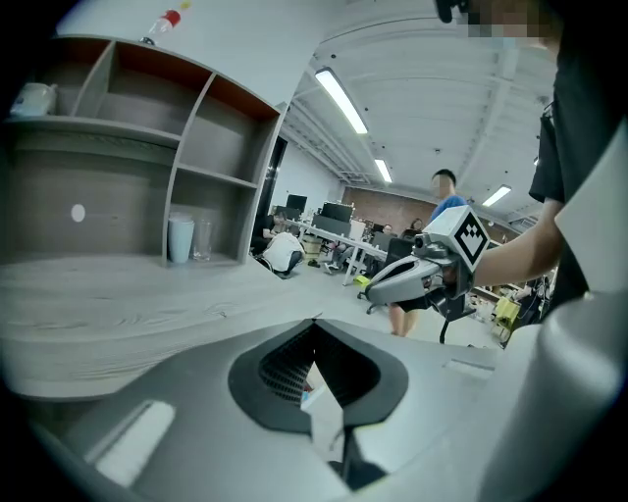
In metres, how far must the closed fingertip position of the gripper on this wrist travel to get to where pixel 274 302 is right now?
0.275

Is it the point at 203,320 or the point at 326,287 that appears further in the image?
the point at 326,287

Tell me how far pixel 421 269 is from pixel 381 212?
4869 mm

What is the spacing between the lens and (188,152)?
1.089 ft

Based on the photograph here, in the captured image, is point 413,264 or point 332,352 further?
point 413,264

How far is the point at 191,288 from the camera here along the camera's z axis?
0.936ft

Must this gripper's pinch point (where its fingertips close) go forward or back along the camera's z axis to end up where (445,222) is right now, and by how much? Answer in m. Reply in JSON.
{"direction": "forward", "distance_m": 0.067}

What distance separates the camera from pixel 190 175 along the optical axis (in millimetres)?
362

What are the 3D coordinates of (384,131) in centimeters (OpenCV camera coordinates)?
(133.8, -219.5, 221.1)

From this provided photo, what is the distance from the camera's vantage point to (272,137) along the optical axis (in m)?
0.430

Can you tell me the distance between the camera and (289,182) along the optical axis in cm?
380.5

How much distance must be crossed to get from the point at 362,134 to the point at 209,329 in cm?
348.8

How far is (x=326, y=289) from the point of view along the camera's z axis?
212.3 centimetres

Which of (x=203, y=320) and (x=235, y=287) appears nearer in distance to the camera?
(x=203, y=320)

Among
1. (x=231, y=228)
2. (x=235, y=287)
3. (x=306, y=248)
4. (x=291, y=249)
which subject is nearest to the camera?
(x=235, y=287)

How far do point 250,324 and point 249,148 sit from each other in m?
0.588

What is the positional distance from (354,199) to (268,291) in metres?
5.068

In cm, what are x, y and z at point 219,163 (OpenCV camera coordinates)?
(-32.6, -29.5, 42.3)

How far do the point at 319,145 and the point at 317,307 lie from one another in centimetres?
425.3

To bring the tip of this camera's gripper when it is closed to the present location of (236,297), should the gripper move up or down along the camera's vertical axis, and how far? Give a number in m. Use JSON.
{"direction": "down", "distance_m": 0.065}

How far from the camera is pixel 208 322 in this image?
221 millimetres

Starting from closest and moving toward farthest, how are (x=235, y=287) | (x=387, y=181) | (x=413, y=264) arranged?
(x=413, y=264) < (x=235, y=287) < (x=387, y=181)

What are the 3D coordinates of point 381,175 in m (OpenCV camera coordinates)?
(2.037, -2.189, 3.948)

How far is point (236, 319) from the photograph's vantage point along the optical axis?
256mm

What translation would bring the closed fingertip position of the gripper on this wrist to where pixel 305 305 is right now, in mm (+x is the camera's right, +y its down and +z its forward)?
(-28, 99, 266)

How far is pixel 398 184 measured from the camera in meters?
4.141

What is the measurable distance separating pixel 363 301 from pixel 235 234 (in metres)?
2.010
